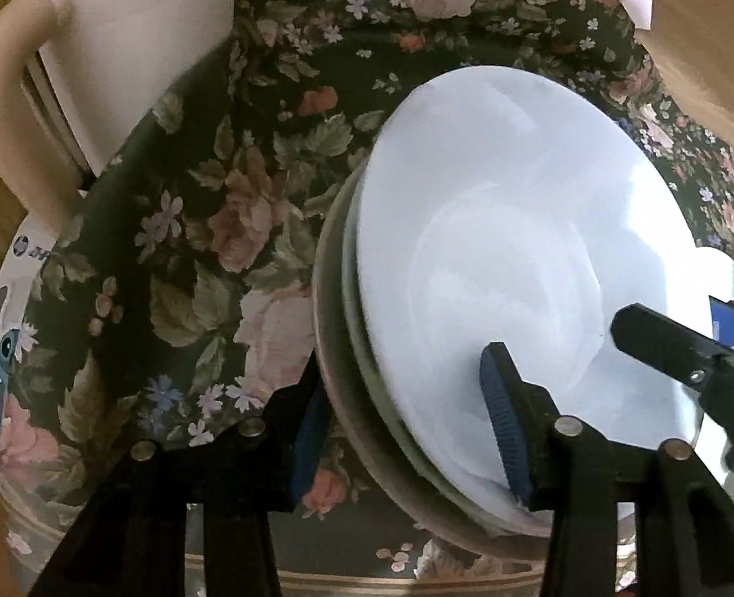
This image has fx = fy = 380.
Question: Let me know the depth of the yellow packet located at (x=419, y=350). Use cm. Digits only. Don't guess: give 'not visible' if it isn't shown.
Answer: not visible

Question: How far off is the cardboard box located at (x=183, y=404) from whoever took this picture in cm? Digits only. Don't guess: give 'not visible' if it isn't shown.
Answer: not visible

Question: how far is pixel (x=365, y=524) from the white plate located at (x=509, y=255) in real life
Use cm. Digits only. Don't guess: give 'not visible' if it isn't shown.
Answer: 11.9

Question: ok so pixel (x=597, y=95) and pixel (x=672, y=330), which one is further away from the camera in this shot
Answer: pixel (x=597, y=95)

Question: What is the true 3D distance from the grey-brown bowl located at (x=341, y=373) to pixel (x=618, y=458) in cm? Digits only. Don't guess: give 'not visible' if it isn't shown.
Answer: 6.6

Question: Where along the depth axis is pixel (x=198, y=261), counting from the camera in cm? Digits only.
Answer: 14.9

